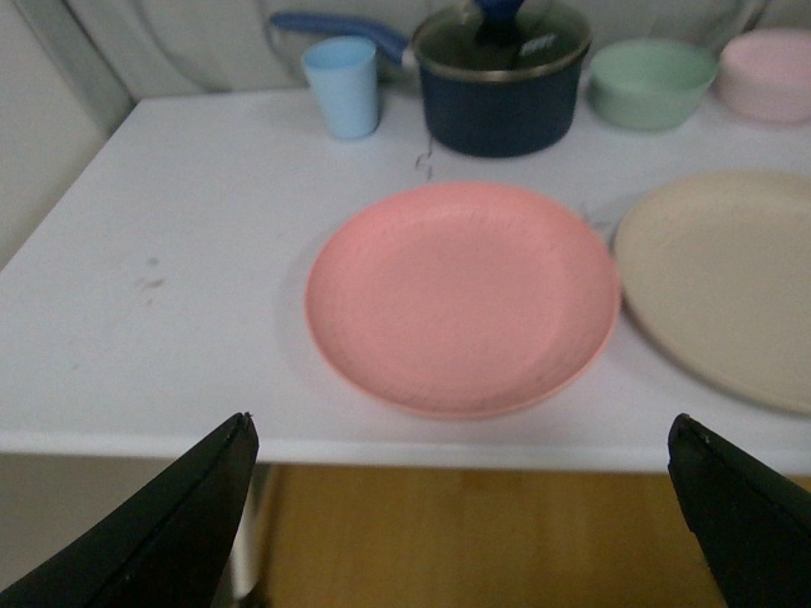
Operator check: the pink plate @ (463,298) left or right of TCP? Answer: Right
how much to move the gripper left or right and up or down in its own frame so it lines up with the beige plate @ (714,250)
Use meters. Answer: Right: 0.236 m, down: 0.087 m
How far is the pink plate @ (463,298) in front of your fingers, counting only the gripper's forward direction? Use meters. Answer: 0.280 m
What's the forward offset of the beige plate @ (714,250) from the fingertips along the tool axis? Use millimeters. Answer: 290 mm
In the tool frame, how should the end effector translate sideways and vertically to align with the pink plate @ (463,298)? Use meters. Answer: Right: 0.038 m, down: 0.125 m
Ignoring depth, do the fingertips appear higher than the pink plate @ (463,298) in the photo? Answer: No
